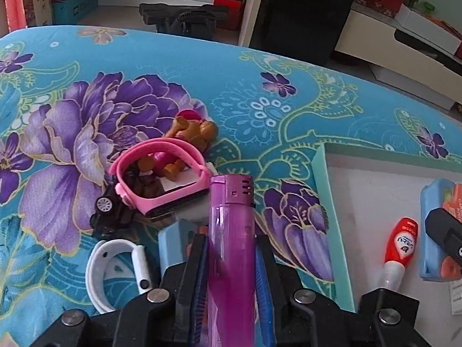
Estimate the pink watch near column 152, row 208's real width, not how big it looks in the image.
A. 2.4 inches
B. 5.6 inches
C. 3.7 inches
A.
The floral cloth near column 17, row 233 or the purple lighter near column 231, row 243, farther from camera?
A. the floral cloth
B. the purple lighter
A.
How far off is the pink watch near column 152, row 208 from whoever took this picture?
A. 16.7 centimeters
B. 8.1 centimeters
A.
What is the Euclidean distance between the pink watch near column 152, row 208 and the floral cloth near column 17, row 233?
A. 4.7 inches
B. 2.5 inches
A.
